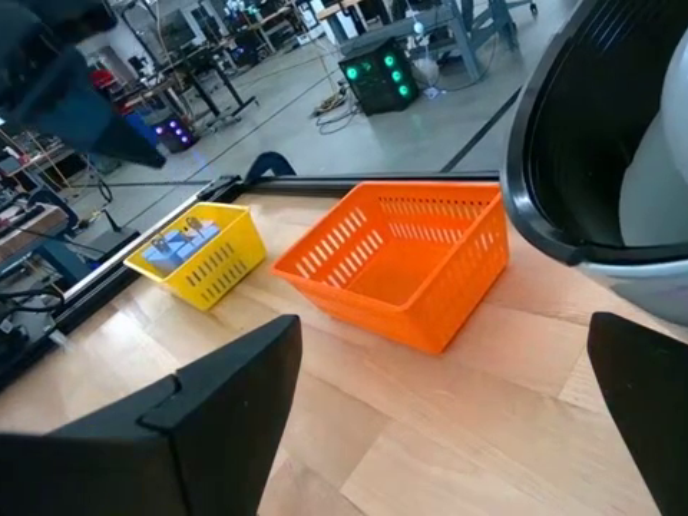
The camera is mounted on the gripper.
Input: From the wrist camera view, how far is the orange tray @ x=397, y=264 from the fingertips?
(A) 0.102 m
(B) 0.164 m
(C) 0.266 m
Output: (C)
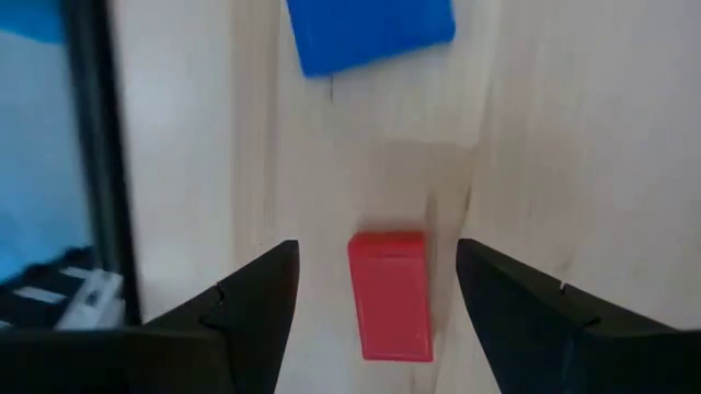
Input: From the wrist camera view, how far is the blue block @ x=352, y=32 from the fingertips?
(A) 0.428 m
(B) 0.196 m
(C) 0.933 m
(D) 0.090 m
Output: (D)
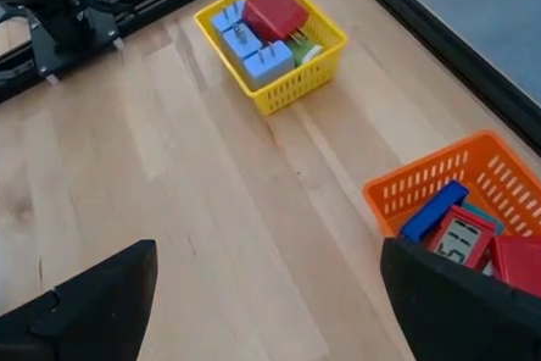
Input: From the wrist camera view, how far is the orange tray @ x=478, y=161 from the fingertips?
(A) 0.616 m
(B) 0.287 m
Output: (B)
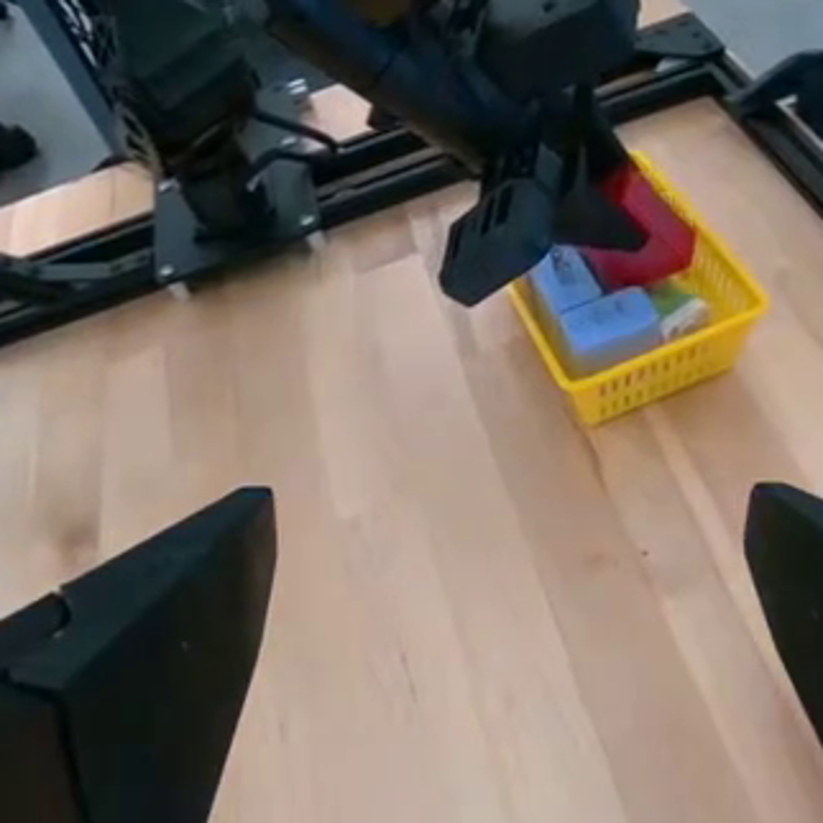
Input: From the wrist camera view, how far is the yellow tray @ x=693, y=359 from the fingertips?
(A) 0.648 m
(B) 0.338 m
(C) 1.244 m
Output: (B)
